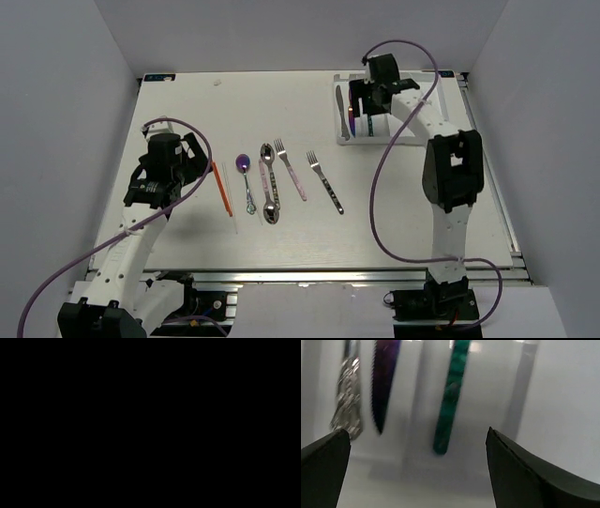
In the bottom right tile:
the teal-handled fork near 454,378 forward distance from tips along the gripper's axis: 8.0 centimetres.
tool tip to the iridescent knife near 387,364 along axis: 8.6 centimetres.
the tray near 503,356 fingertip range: 11.5 centimetres.
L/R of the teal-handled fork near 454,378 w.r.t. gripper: Right.
